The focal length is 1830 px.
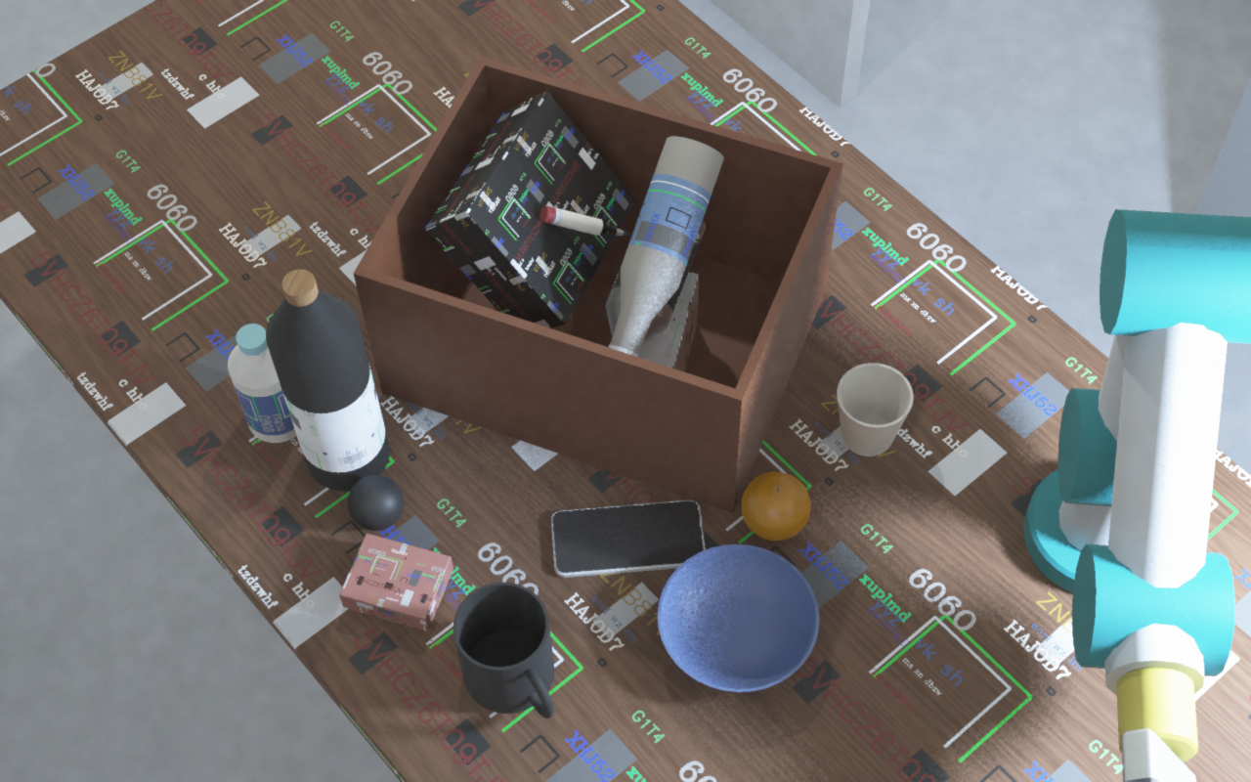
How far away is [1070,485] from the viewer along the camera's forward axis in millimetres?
1686

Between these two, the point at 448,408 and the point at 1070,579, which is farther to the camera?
the point at 448,408

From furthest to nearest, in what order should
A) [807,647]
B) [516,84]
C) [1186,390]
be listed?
[516,84] > [807,647] > [1186,390]

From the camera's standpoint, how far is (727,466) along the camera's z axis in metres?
1.80

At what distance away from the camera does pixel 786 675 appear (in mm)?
1737

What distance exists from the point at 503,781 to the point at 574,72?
886 millimetres

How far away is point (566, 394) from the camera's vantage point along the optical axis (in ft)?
5.92

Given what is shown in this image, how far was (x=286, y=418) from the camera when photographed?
189.7cm

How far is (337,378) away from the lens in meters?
1.72

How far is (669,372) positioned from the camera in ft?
5.60

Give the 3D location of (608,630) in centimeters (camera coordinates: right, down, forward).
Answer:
(-1.7, 23.7, 180.8)

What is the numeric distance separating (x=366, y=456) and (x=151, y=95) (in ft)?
2.01

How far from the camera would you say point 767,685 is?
1.73 metres

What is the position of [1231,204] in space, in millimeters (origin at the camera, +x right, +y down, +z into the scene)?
(958, -294, 2889)

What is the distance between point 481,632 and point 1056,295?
1.58 metres

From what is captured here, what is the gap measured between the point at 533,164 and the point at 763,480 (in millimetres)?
392
